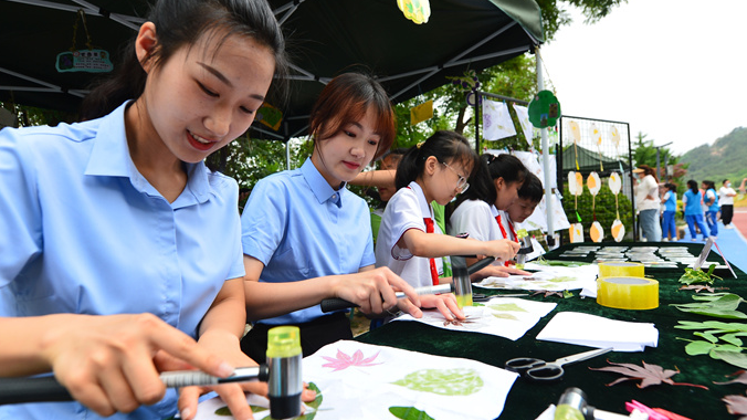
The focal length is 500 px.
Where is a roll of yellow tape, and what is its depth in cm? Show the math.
Location: (628, 293)
Edges: (598, 291), (659, 295)
Apparent size = sqrt((659 - 598)^2 + (295 - 291)^2) = 61 px
Real size ≈ 13.3 cm
Distance from the camera = focal length * real size / apparent size = 500 * 13.3 / 61 = 109.0 cm
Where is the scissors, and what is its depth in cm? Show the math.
Location: (549, 367)
Edges: (506, 368), (612, 349)
Apparent size = sqrt((612 - 506)^2 + (368 - 349)^2) = 108 px
Real size ≈ 16.2 cm
Distance from the camera = focal length * real size / apparent size = 500 * 16.2 / 108 = 75.0 cm
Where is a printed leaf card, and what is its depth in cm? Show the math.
Location: (492, 317)
Edges: (396, 319), (554, 307)
Apparent size = sqrt((554 - 396)^2 + (319 - 307)^2) = 158 px
Real size ≈ 33.2 cm
Distance from the camera = focal length * real size / apparent size = 500 * 33.2 / 158 = 105.1 cm
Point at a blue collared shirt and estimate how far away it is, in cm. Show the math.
Location: (304, 232)
Edges: (264, 179), (337, 274)
Apparent size = sqrt((337 - 264)^2 + (274 - 179)^2) = 120 px
Real size ≈ 31.2 cm
Distance from the camera = focal length * real size / apparent size = 500 * 31.2 / 120 = 130.0 cm
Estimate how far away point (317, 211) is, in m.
1.314
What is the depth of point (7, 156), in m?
0.678
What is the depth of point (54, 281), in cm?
70.1
